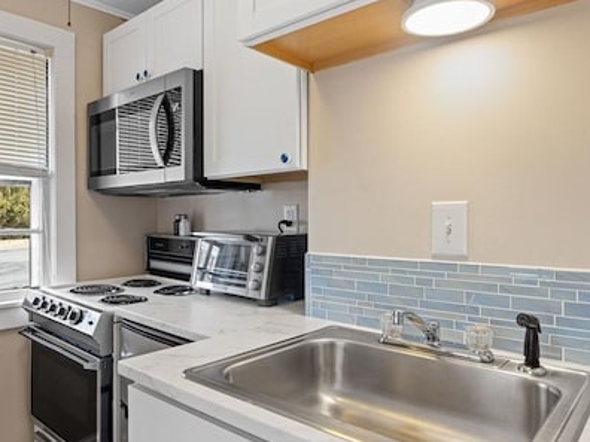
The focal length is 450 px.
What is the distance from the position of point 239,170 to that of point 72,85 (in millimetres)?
1206

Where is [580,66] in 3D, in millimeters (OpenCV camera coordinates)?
(644, -353, 1087)

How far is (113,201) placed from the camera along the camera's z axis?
97.4 inches

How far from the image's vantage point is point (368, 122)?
1410 millimetres

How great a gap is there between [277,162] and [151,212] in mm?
1375

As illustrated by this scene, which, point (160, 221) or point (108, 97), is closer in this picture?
point (108, 97)

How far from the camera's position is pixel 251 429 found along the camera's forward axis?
79cm

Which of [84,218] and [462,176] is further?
[84,218]

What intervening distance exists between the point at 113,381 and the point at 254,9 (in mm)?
1315

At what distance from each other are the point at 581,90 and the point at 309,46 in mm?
708

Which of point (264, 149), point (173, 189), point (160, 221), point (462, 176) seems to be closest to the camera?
point (462, 176)

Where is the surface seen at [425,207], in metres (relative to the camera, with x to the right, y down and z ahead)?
(0.36, -0.04, 1.30)

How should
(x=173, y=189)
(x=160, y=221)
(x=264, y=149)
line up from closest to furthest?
(x=264, y=149) < (x=173, y=189) < (x=160, y=221)

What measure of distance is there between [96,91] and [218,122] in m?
1.02

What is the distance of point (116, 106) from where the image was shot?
2111mm

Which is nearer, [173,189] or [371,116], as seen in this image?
[371,116]

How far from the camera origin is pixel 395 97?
4.45 feet

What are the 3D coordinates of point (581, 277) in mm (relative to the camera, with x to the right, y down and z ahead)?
(642, 128, 1075)

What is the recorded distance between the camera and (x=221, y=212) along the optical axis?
2.31 metres

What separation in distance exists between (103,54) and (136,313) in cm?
156

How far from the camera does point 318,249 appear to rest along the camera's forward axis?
1.52m

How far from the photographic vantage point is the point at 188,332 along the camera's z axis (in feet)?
4.43

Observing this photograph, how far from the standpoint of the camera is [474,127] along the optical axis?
1.22 meters
